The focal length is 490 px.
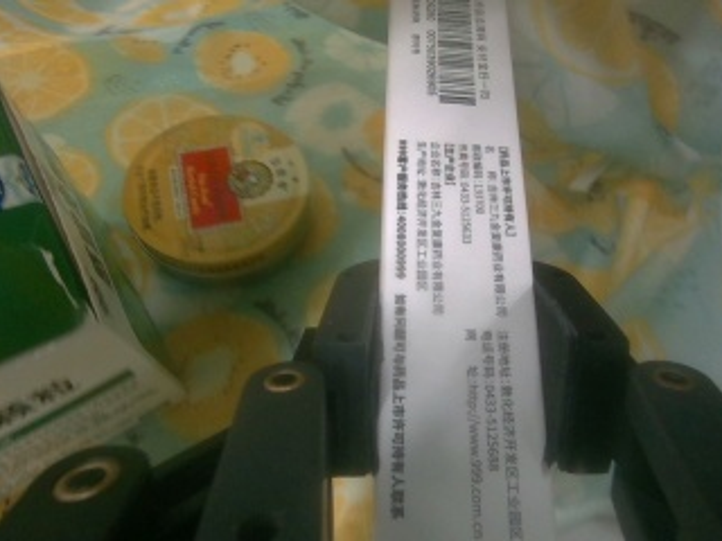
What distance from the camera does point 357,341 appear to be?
0.243 ft

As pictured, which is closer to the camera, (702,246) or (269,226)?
(269,226)

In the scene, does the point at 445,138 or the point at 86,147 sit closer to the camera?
the point at 445,138

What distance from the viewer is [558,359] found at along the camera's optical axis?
0.246 feet

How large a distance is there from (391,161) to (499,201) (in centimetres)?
2.3

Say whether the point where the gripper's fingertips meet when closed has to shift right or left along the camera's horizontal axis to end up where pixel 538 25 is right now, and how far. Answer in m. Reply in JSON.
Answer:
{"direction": "right", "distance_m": 0.047}

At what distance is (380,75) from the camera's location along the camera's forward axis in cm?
25.4

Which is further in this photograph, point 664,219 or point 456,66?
point 664,219

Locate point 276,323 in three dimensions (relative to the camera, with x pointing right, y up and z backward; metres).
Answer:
(-0.031, -0.020, -0.188)

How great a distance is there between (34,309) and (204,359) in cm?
7.6

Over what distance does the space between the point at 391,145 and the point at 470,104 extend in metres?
0.02

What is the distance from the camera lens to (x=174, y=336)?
0.18 m

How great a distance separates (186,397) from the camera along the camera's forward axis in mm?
175

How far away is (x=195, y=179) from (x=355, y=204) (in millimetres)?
66

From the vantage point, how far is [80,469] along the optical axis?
2.38 inches

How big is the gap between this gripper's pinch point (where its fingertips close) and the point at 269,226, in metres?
0.10

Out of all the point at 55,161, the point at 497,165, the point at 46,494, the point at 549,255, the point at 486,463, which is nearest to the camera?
the point at 46,494

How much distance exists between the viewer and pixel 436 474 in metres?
0.08

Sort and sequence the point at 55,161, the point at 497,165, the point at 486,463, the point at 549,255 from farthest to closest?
the point at 549,255
the point at 55,161
the point at 497,165
the point at 486,463

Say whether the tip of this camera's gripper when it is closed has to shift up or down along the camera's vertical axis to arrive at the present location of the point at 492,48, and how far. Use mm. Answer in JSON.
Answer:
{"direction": "up", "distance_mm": 63}

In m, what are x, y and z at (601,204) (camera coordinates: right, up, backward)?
(0.112, 0.031, -0.218)

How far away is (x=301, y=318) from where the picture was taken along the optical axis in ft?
0.62

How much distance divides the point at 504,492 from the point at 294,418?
37 millimetres

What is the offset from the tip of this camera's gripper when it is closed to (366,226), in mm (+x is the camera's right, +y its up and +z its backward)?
(-17, 25, -99)

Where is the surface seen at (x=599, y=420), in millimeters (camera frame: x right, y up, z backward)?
(37, -23, -73)

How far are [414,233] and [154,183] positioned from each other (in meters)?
0.14

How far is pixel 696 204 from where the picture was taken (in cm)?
22.2
